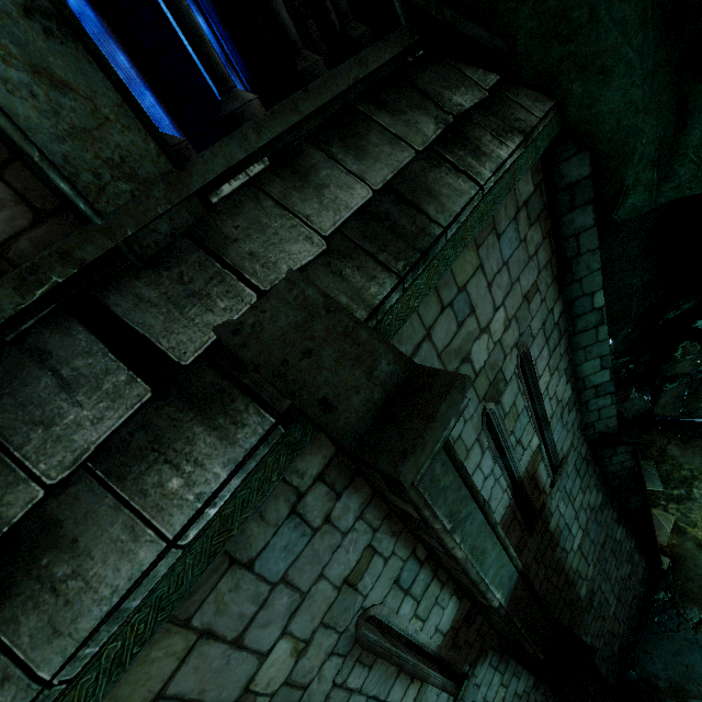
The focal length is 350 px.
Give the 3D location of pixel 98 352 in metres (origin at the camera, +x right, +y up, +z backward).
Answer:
(-1.37, -0.01, -1.90)

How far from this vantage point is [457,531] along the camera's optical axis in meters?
2.88

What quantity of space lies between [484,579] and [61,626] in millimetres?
3252

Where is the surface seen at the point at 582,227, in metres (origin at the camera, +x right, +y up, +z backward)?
(2.98, 1.59, -4.52)

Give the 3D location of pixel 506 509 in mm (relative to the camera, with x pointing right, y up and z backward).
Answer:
(2163, -2208, -4891)

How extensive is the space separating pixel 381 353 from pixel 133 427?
4.69 ft

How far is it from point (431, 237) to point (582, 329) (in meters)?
4.13

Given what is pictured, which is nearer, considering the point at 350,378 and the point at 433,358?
the point at 350,378

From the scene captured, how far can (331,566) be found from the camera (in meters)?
2.76

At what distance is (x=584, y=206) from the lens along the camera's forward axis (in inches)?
172

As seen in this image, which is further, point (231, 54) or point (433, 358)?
point (231, 54)

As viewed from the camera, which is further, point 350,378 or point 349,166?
point 349,166

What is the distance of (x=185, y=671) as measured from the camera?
6.82 ft

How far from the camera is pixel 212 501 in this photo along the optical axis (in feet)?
6.31

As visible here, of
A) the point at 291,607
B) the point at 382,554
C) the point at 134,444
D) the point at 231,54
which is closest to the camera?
the point at 134,444

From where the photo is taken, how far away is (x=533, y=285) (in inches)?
174

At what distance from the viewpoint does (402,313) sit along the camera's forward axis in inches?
101

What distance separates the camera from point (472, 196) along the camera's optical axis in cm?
319

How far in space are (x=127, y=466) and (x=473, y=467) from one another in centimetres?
352

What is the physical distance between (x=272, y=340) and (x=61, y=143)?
1478 millimetres

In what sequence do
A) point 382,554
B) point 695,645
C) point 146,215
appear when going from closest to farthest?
point 146,215 → point 382,554 → point 695,645

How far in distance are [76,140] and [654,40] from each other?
4639 millimetres

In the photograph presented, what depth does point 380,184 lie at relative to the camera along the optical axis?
2734 millimetres
